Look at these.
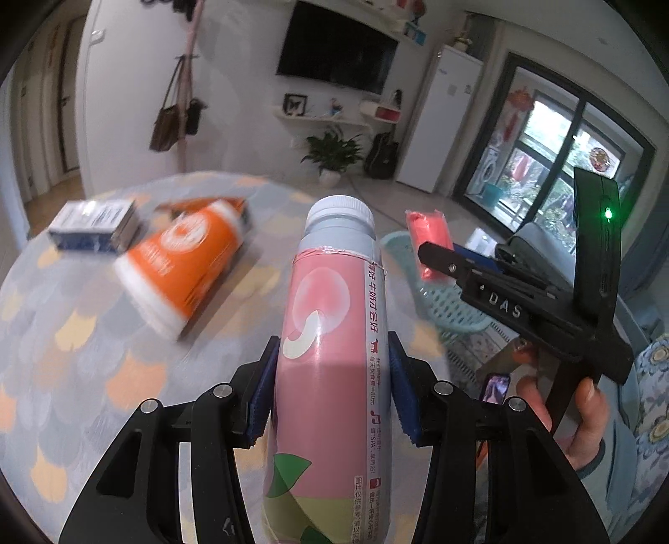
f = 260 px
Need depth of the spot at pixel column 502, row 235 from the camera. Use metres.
2.62
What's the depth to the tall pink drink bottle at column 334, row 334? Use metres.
0.10
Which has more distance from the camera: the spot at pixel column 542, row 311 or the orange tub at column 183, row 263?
orange tub at column 183, row 263
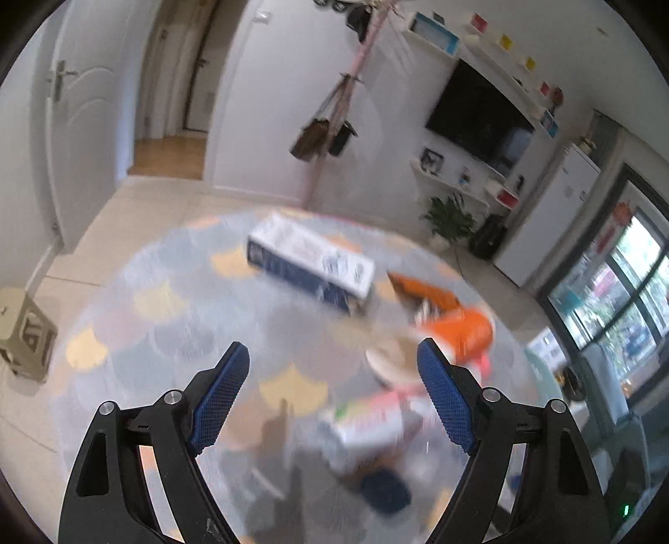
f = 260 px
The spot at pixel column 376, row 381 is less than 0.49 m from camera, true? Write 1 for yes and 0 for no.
1
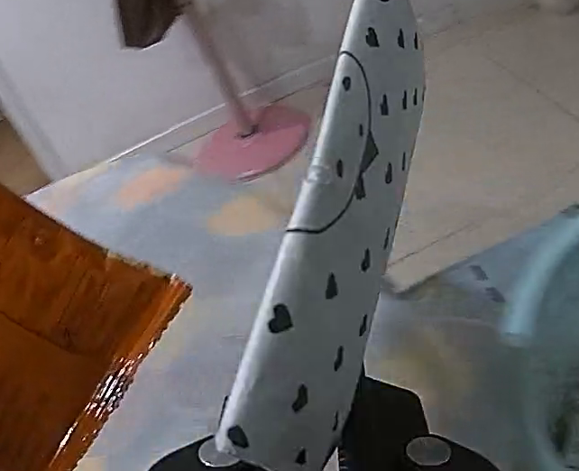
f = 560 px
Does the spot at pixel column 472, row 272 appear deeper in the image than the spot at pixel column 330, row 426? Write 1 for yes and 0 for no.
1
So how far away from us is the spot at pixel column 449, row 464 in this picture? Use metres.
0.07
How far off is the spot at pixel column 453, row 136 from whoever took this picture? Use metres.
1.46
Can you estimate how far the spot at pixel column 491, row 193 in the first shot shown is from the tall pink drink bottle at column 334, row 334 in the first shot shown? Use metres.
4.20
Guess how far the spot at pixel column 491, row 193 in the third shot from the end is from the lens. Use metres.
3.28
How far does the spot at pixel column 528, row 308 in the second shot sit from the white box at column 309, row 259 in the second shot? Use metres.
2.90
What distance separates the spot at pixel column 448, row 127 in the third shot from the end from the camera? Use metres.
2.13
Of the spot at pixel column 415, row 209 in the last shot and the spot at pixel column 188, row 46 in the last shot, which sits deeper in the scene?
spot at pixel column 188, row 46 in the last shot
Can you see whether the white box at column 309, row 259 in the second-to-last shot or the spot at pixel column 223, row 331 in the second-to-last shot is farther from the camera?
white box at column 309, row 259 in the second-to-last shot
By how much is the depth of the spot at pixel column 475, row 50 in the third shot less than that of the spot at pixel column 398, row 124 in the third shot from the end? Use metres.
0.64
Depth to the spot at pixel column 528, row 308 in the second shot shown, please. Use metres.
2.20
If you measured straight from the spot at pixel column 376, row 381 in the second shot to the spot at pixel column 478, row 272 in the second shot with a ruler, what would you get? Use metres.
2.40
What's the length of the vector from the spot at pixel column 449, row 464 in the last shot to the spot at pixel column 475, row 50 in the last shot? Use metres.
1.87
